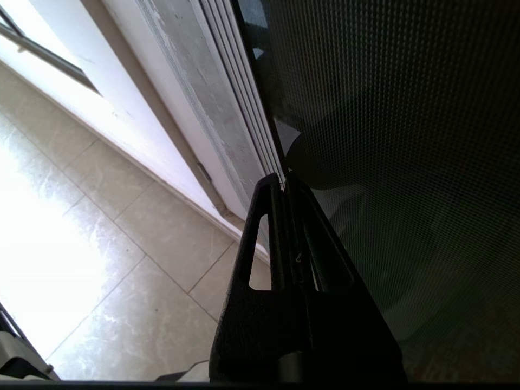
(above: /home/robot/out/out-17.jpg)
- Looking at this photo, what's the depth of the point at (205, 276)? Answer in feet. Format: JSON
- {"result_ft": 4.7}
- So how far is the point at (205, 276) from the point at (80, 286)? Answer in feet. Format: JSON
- {"result_ft": 2.0}
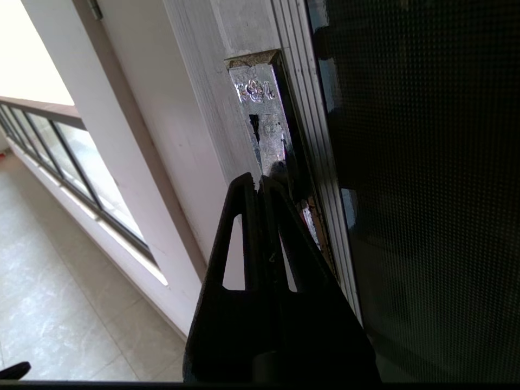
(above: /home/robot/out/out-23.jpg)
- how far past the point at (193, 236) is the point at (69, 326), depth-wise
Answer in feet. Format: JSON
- {"result_ft": 4.0}
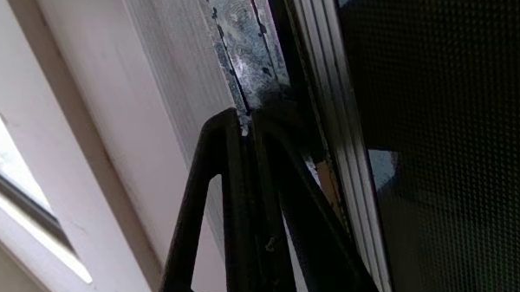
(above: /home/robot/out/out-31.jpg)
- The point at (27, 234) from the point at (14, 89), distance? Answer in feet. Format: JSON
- {"result_ft": 3.2}
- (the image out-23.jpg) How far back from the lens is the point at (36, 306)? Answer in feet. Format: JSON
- {"result_ft": 8.0}
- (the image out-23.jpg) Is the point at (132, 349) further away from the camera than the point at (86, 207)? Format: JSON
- {"result": false}
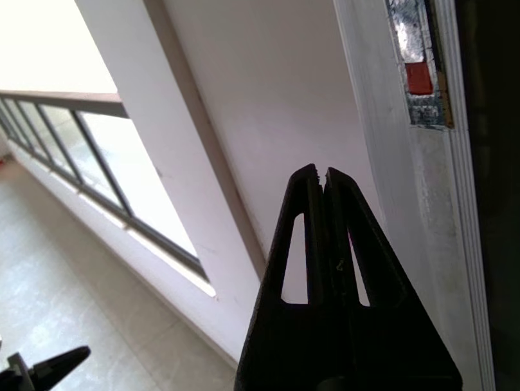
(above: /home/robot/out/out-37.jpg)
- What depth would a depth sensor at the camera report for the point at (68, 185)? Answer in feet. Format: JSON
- {"result_ft": 11.4}
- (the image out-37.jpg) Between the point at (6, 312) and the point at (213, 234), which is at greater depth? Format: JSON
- {"result": "point at (6, 312)"}
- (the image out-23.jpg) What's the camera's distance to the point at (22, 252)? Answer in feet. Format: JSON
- {"result_ft": 10.5}
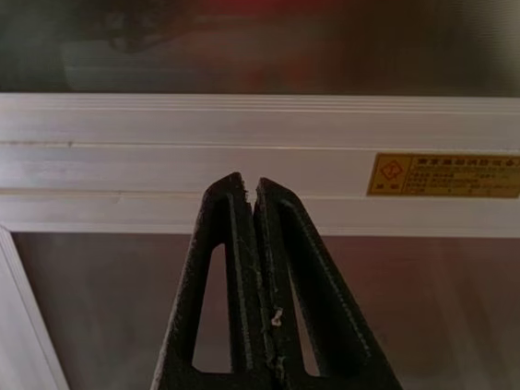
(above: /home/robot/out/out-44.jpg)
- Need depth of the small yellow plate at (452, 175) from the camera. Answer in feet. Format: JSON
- {"result_ft": 1.2}
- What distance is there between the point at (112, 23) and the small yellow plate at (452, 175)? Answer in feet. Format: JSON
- {"result_ft": 0.7}
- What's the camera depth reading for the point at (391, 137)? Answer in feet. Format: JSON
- {"result_ft": 1.1}
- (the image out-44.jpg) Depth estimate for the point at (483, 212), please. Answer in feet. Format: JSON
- {"result_ft": 1.3}
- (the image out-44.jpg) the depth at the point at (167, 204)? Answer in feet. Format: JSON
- {"result_ft": 1.2}
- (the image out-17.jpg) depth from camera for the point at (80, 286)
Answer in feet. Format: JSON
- {"result_ft": 5.1}
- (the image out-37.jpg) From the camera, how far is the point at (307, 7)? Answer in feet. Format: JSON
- {"result_ft": 1.7}
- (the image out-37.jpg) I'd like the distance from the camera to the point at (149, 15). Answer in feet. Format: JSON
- {"result_ft": 2.7}
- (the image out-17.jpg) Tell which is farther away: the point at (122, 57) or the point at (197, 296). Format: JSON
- {"result": "point at (197, 296)"}
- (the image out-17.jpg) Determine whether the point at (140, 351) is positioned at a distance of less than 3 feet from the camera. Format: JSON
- {"result": false}
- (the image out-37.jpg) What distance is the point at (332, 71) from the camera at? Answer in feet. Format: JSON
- {"result_ft": 1.8}
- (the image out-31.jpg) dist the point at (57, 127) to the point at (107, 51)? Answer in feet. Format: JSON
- {"result_ft": 0.9}
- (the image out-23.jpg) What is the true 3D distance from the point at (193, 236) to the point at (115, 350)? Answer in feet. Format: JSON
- {"result_ft": 4.6}
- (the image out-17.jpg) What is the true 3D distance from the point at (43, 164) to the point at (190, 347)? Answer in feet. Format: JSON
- {"result_ft": 5.0}
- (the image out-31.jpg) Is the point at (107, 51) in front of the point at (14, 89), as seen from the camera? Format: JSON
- {"result": true}
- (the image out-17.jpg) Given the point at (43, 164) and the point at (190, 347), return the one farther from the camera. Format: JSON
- {"result": "point at (43, 164)"}
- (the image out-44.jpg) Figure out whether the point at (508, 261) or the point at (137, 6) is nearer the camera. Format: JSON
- {"result": "point at (137, 6)"}
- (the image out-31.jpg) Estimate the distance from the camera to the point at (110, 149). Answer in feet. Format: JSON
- {"result_ft": 2.8}
